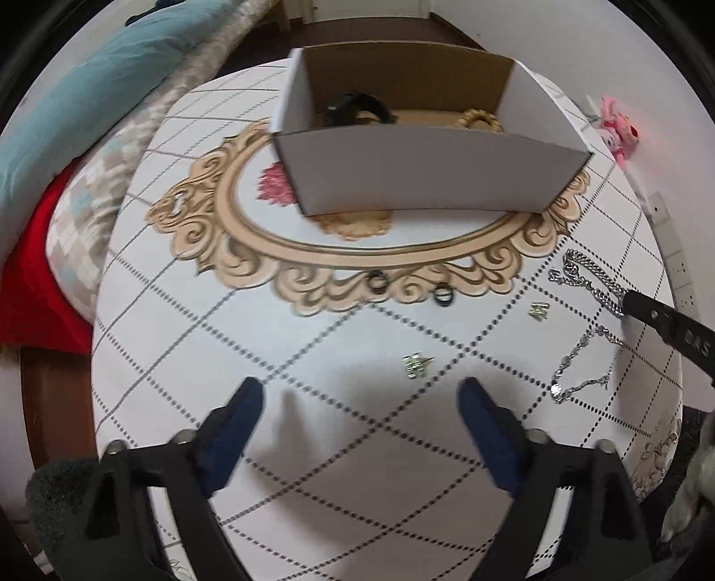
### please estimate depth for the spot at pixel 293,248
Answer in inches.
6.4 in

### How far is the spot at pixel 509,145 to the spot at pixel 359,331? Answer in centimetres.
12.7 cm

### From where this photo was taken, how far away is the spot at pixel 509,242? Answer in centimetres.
15.8 cm

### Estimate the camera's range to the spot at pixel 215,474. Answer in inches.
2.4 in

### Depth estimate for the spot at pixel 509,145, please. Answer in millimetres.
104 mm

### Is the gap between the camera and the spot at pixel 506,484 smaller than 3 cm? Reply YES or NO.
NO

